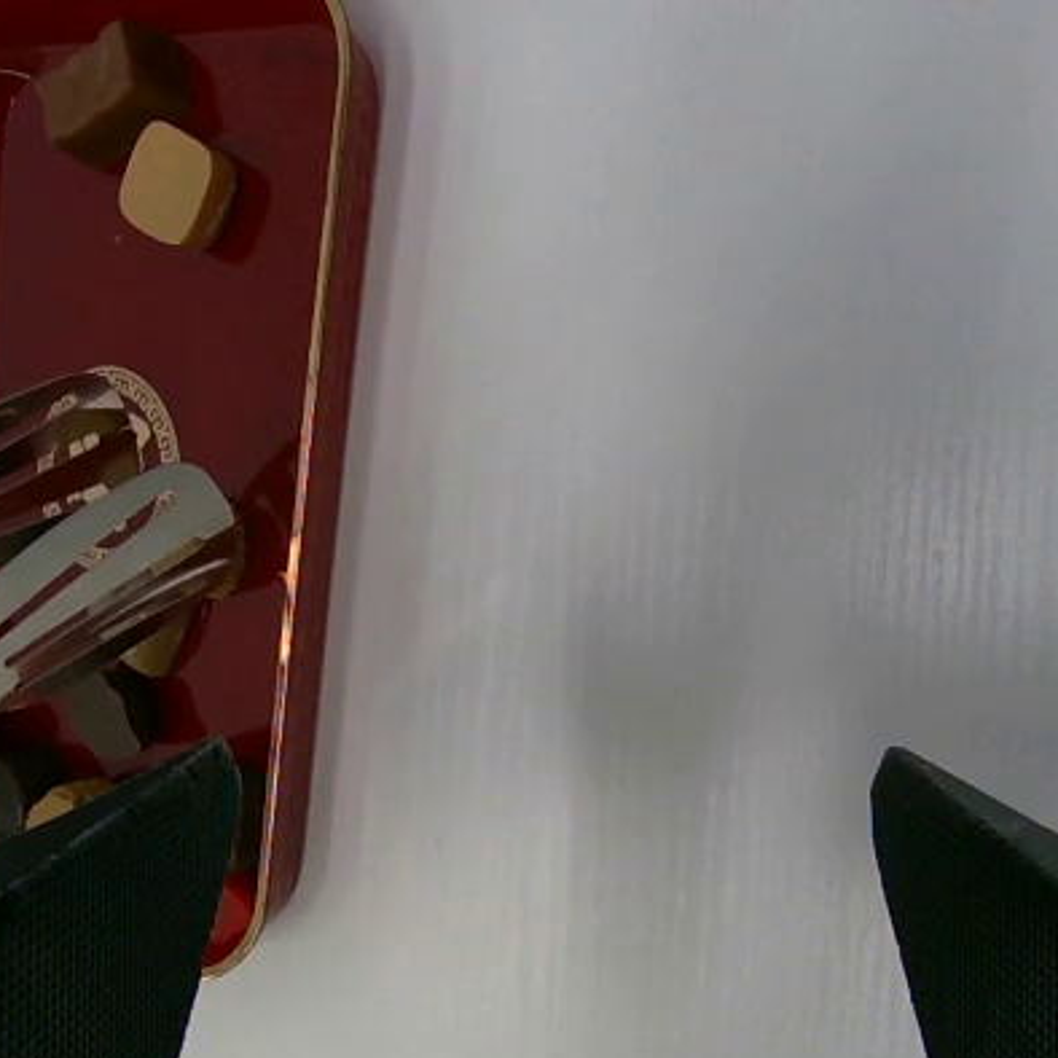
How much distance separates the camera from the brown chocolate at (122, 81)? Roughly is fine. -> The camera is 25 cm from the brown chocolate at (122, 81).
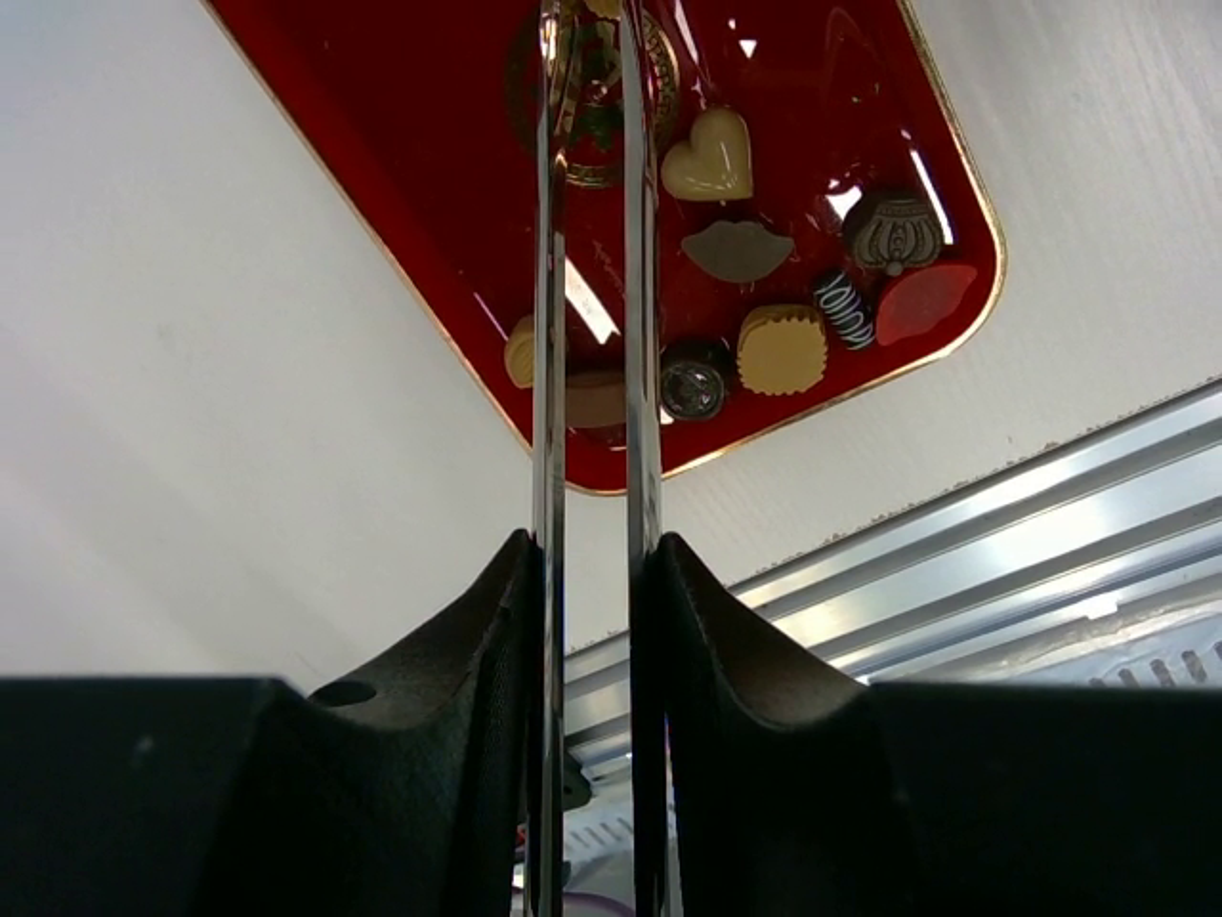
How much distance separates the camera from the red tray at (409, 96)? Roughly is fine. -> The camera is 24 cm from the red tray at (409, 96).
